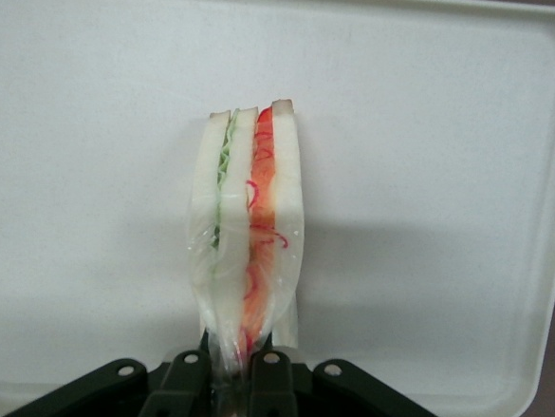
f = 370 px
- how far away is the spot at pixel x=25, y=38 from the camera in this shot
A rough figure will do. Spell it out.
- Two hundred one millimetres.
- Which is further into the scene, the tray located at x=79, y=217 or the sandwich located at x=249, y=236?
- The tray.
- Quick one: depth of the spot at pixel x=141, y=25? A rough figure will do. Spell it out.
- Two hundred four millimetres.
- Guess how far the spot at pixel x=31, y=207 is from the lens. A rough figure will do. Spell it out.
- Two hundred fifteen millimetres.
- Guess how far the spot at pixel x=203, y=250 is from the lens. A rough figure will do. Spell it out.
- One hundred forty millimetres.
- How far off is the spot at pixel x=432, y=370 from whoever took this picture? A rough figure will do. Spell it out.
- Two hundred forty-nine millimetres.
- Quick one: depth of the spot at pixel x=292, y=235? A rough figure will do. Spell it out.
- One hundred forty-five millimetres.
